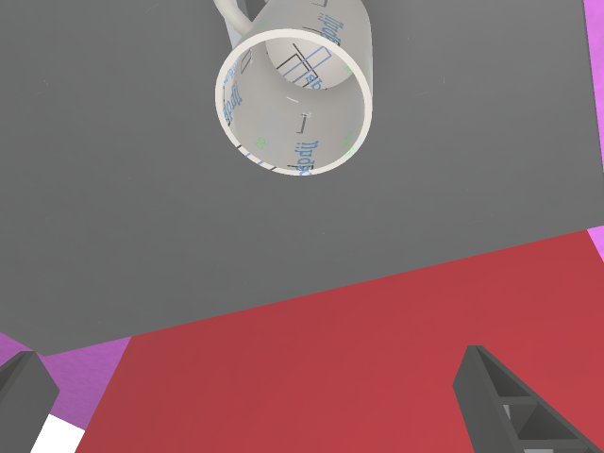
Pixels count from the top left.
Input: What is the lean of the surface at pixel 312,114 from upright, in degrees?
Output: 2 degrees
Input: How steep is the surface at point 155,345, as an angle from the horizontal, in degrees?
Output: 90 degrees
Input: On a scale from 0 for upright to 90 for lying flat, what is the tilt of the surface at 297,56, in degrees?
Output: 90 degrees
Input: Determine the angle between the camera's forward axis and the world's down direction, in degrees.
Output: 45 degrees
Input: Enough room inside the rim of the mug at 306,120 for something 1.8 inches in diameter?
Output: yes
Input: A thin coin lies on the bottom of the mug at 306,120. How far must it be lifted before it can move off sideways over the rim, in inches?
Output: 4.7 inches
